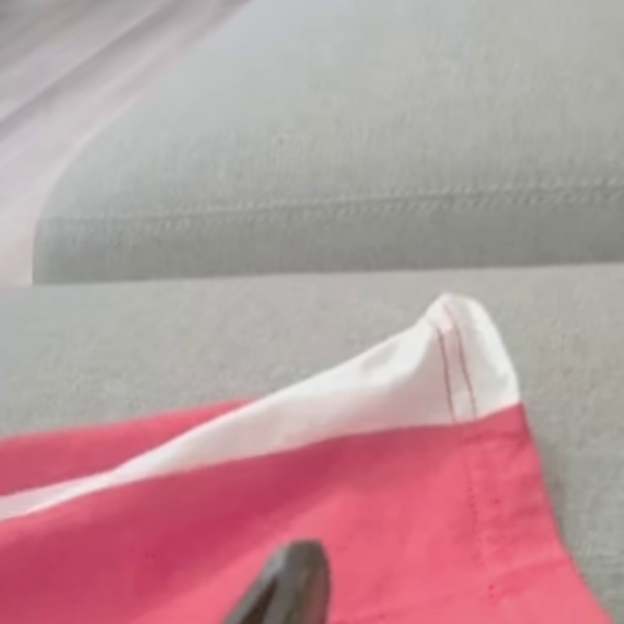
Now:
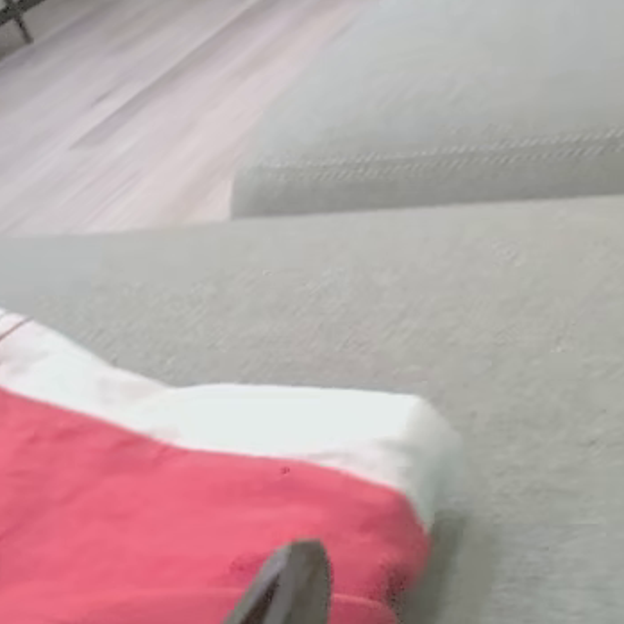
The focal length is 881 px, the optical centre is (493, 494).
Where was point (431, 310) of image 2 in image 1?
hidden
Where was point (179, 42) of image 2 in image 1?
[59, 60]
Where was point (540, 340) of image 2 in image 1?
hidden
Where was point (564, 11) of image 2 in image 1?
[405, 47]
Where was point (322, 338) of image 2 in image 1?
hidden
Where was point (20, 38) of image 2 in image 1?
out of view
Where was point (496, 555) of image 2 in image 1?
out of view
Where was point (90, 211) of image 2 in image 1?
out of view
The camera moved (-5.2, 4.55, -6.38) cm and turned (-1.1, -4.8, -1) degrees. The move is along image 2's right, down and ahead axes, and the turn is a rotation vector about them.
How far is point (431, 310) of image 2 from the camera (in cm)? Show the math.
In image 1: hidden, so can't triangulate
Depth by eye ≈ 32.2 cm
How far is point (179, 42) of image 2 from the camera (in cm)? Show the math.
In image 1: (59, 60)
Lens distortion: too large to triangulate
Depth by eye ≈ 225.4 cm
